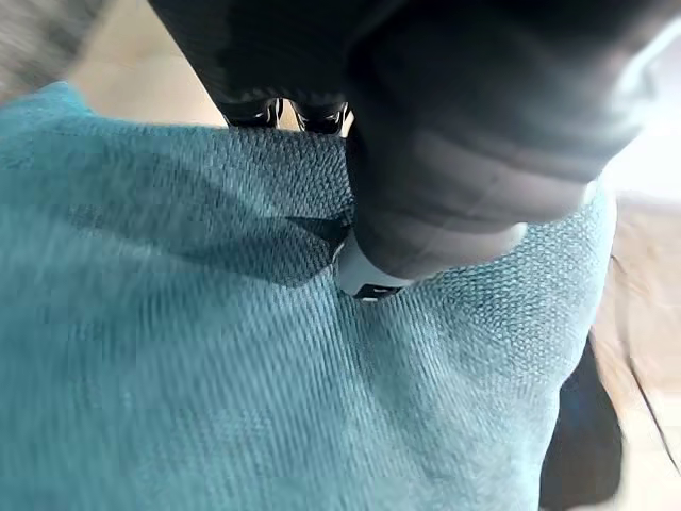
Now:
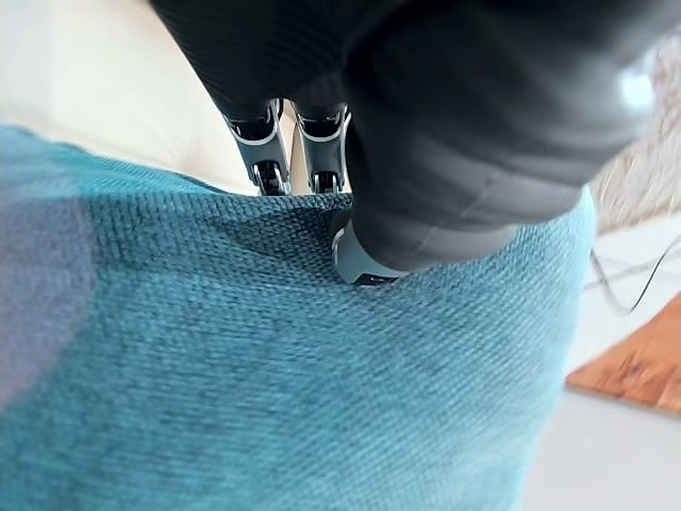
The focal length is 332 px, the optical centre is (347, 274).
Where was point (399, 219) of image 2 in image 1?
on the gripper
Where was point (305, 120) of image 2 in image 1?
on the gripper
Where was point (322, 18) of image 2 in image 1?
on the gripper
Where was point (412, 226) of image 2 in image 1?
on the gripper
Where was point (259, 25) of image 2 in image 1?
on the gripper
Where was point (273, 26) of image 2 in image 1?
on the gripper
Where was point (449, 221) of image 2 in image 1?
on the gripper
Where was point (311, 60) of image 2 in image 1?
on the gripper
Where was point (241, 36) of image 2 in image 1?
on the gripper
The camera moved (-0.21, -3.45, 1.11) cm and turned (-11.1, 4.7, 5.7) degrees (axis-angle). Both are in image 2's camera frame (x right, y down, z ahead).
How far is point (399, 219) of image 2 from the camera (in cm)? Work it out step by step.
Same point in image 1: it moves with the camera, so can't triangulate
Estimated depth: about 7.2 cm
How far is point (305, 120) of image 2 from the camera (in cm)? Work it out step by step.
Same point in image 1: it moves with the camera, so can't triangulate
Estimated depth: about 13.6 cm
